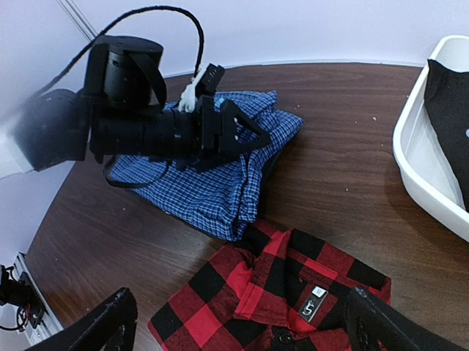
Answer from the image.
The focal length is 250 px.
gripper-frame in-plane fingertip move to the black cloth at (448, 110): 0.29 m right, 0.07 m up
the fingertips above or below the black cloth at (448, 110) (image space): below
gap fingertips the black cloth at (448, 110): 0.36 m
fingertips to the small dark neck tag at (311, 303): 0.17 m
